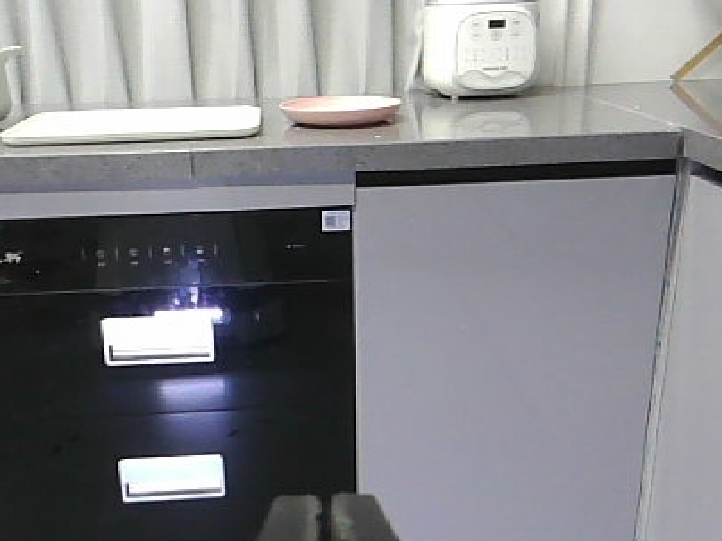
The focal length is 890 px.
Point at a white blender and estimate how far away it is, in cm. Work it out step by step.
Location: (479, 15)
Opposite edges: (424, 18), (537, 18)
Size in pixels = 537 - 424 = 113 px
Physical size ≈ 20.3 cm
Distance = focal length × physical size / size in pixels = 890 × 20.3 / 113 = 159.9 cm
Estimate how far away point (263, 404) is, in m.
1.381
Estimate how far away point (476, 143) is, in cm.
123.3
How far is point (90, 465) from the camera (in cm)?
140.7
